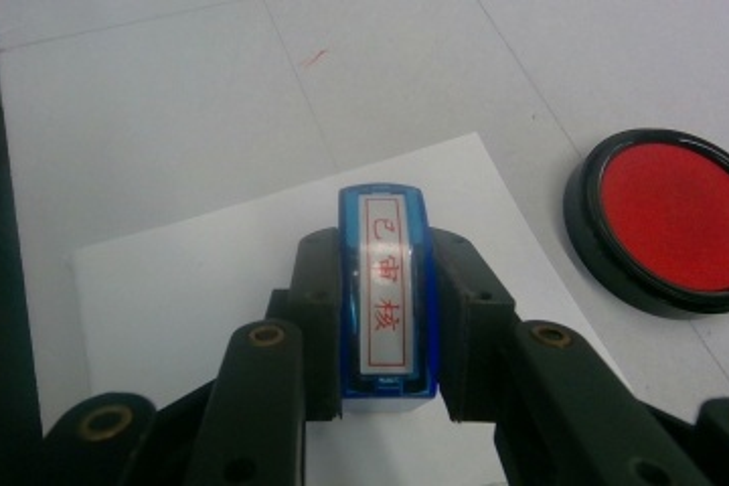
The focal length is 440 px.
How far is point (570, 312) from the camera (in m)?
0.146
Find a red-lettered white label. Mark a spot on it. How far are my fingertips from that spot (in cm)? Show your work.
Where the fingertips would meet: at (376, 268), depth ~ 11.2 cm
Red-lettered white label: at (385, 248), depth ~ 8.8 cm
Ahead = object depth - fingertip depth = 8.8 - 11.2 = -2.4 cm
Right of the fingertips ~ 0.0 cm
Down from the fingertips ~ -0.5 cm
Distance = sqrt(ahead**2 + right**2 + down**2) = sqrt((-2.4)**2 + 0.0**2 + (-0.5)**2) = 2.5 cm
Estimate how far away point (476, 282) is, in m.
0.079
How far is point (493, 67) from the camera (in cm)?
18.3
